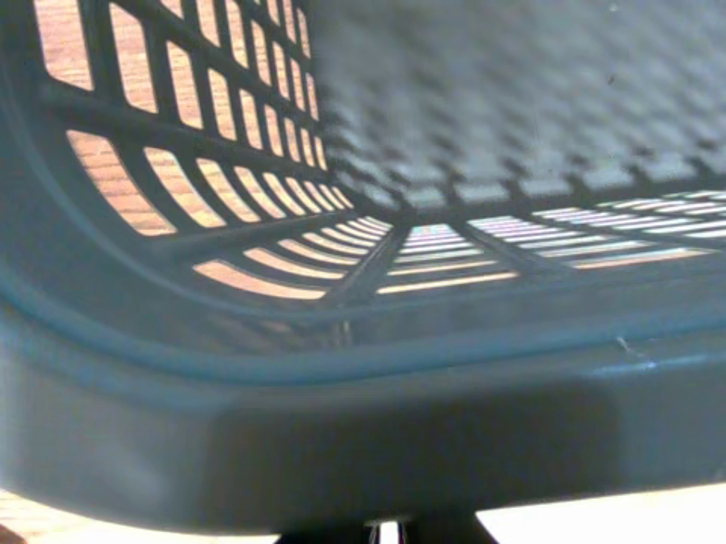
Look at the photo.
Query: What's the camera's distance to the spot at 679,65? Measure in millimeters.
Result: 273 millimeters.
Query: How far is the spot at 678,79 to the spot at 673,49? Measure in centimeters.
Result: 1.8 centimeters.
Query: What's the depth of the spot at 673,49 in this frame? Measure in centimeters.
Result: 27.3 centimeters.
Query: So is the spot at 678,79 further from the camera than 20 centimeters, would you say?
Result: Yes.
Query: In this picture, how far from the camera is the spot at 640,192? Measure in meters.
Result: 0.283 meters.
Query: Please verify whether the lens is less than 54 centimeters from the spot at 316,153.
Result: Yes.
